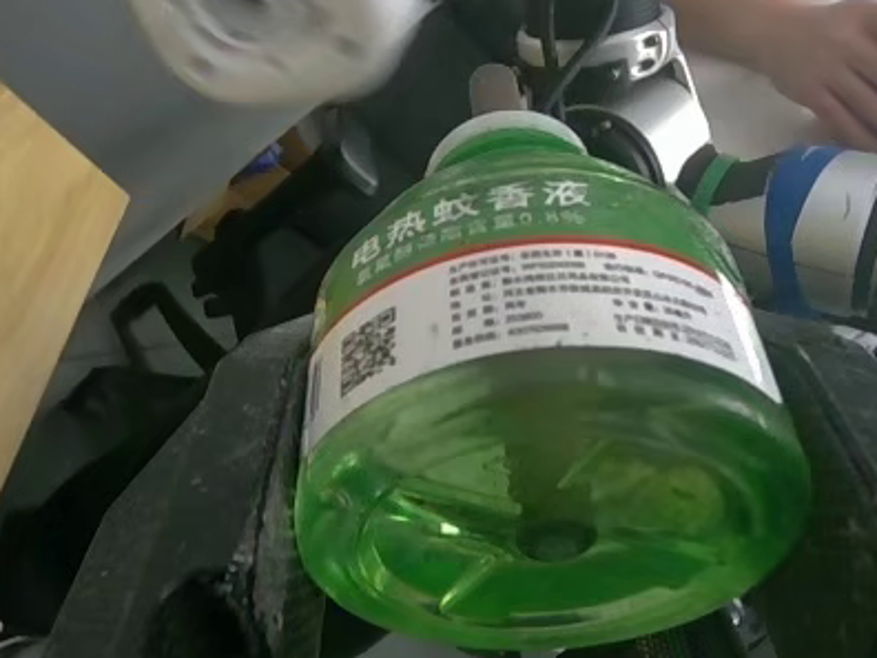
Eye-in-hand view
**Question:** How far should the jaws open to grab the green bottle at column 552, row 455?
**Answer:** 3.6 cm

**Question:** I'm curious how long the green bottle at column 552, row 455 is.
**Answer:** 5.6 cm

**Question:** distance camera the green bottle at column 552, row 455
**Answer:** 6.4 cm

